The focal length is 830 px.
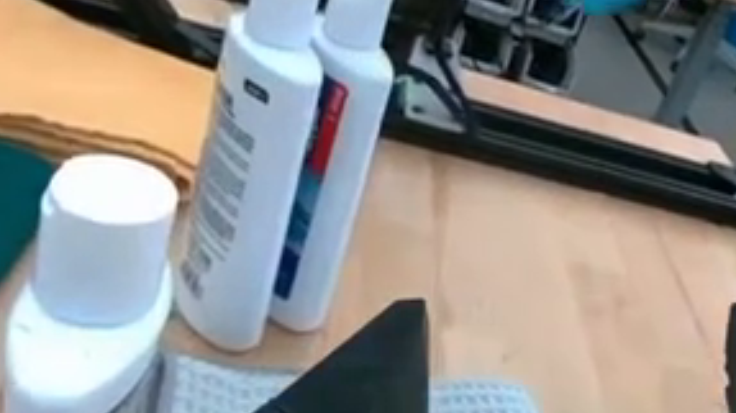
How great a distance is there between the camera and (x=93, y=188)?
0.190m

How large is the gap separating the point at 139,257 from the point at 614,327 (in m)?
0.384

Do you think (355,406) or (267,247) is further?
(267,247)

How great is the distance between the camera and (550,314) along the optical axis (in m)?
0.506

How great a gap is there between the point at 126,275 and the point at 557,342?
0.338m

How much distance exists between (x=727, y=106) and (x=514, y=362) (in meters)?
3.512

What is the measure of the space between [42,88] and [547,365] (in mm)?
333

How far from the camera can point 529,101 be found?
2.566 feet

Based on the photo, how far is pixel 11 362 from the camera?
191 millimetres

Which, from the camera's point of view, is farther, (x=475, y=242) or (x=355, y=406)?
(x=475, y=242)

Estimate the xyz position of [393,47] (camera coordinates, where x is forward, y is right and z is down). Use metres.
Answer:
(0.638, 0.022, -0.121)

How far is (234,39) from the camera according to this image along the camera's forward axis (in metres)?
0.349

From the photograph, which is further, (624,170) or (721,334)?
(624,170)

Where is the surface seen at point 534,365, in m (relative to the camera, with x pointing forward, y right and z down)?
(0.460, 0.095, 0.090)

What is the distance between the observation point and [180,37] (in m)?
0.624

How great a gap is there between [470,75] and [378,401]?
0.732 m

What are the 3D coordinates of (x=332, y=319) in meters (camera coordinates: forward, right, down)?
(0.453, -0.017, 0.060)

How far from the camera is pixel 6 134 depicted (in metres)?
0.498

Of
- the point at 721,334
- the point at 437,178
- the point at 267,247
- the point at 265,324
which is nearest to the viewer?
the point at 267,247

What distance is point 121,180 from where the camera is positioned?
7.62 inches

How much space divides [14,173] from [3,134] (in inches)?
1.71

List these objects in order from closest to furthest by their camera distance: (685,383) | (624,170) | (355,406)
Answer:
(355,406)
(685,383)
(624,170)

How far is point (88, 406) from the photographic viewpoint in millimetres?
191
